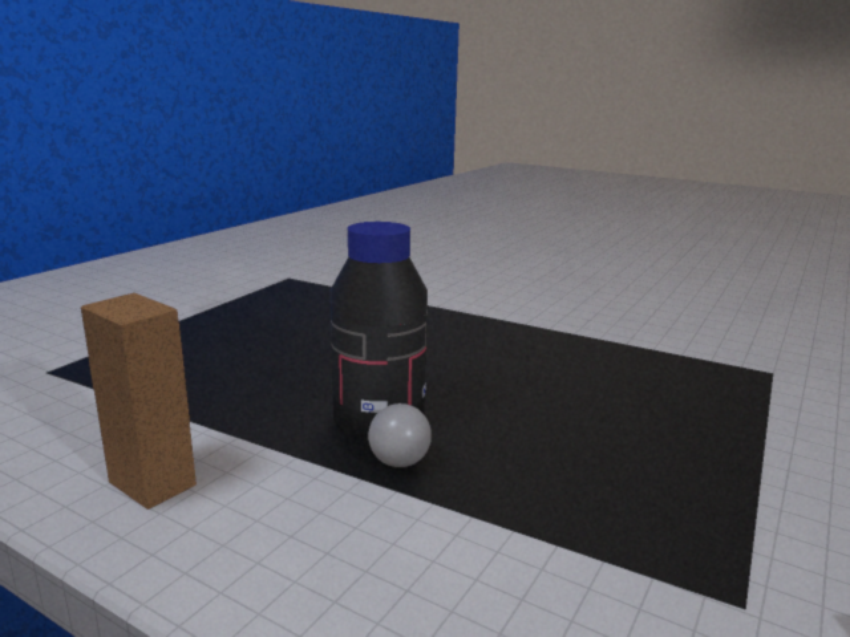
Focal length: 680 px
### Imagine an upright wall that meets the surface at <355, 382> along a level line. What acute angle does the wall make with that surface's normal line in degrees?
90°

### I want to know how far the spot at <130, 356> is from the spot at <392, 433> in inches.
4.4 inches

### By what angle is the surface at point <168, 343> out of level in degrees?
90°

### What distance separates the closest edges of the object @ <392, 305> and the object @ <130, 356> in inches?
3.0 inches

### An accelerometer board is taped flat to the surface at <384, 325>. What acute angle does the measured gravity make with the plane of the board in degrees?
1°

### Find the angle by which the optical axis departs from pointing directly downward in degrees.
70°

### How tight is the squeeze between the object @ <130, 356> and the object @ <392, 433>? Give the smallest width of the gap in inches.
3.0 inches

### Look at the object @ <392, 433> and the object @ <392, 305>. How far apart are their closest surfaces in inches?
0.3 inches

